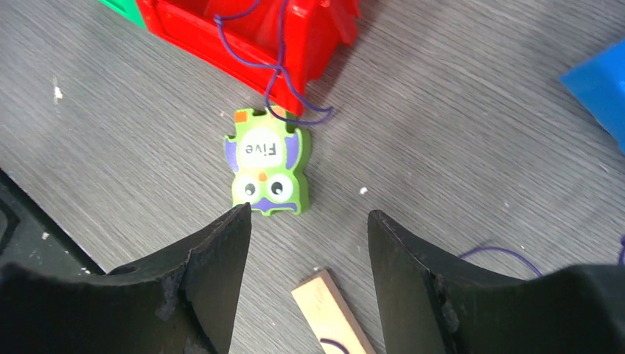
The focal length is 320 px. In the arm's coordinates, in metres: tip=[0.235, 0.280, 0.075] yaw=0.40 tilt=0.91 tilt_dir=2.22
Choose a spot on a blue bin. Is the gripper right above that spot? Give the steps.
Blue bin: at (593, 80)
Where the gripper would land: (338, 202)
Gap right in the image ~ 0.116 m
Gap up in the image ~ 0.057 m
Image right, in the arm's axes = (cos(yaw), sin(yaw)) = (cos(0.40), sin(0.40)) = (0.921, 0.389)
Image up, in the arm's axes = (-sin(yaw), cos(yaw)) = (-0.389, 0.921)
Move = gap right * image right + gap up * image up = 0.116 * (0.921, 0.389) + 0.057 * (-0.389, 0.921) = (0.085, 0.098) m
Target = tip + move = (0.235, 0.280) + (0.085, 0.098) = (0.320, 0.378) m
Length of the move = sqrt(0.085**2 + 0.098**2) = 0.130 m
Lined up (within 0.02 m)? 0.130 >= 0.02, so no
